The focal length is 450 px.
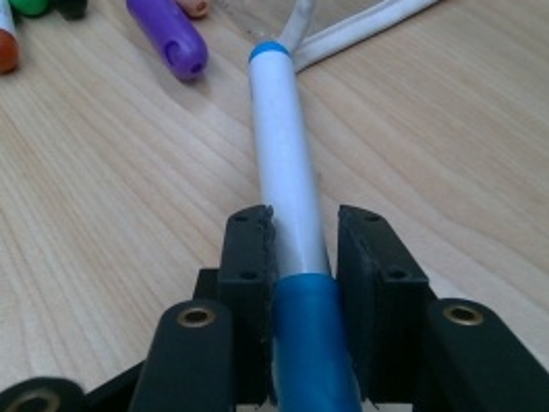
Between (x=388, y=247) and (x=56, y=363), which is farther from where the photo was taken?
(x=56, y=363)

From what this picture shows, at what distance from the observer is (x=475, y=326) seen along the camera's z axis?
0.210 ft

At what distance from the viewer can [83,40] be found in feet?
0.59

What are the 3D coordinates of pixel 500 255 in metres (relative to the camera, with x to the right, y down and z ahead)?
(0.068, 0.015, 0.137)

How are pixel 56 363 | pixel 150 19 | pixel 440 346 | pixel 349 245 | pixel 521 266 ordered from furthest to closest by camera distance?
pixel 150 19
pixel 521 266
pixel 56 363
pixel 349 245
pixel 440 346

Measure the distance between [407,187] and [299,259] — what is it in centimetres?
6.8

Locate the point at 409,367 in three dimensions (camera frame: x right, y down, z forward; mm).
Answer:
(22, 27, 74)

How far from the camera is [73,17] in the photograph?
0.600 feet

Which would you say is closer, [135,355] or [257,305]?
[257,305]

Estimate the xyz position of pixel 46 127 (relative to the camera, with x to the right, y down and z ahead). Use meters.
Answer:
(-0.079, -0.027, 0.155)

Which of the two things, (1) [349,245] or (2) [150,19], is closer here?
(1) [349,245]

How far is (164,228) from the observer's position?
137 mm

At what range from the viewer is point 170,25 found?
0.16 m

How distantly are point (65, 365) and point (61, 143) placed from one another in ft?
0.24

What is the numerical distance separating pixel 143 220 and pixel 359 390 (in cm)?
8.5

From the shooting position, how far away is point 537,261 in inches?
5.39

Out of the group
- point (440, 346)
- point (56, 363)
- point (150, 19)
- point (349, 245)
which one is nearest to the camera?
point (440, 346)

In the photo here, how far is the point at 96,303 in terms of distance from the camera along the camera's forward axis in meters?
0.12

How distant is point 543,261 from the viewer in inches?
5.39

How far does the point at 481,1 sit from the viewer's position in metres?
0.20

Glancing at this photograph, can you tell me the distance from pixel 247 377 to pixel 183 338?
0.059ft

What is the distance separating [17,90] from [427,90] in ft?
0.50

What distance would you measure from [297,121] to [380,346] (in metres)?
0.07
